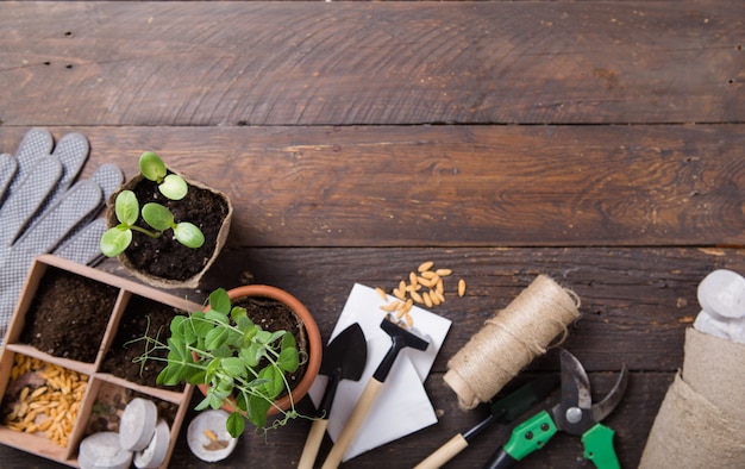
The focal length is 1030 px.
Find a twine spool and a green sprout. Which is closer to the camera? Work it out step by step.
Twine spool: at (511, 341), depth ≈ 83.8 cm
Green sprout: at (229, 361), depth ≈ 71.1 cm
Depths: 71.1 < 83.8
Closer to the camera: green sprout
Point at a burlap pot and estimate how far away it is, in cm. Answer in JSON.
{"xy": [163, 280], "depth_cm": 78.9}
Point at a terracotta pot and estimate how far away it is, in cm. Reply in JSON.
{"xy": [310, 333], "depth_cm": 80.0}
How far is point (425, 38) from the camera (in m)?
0.91
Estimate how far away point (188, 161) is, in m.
0.90
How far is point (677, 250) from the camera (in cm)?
89.0
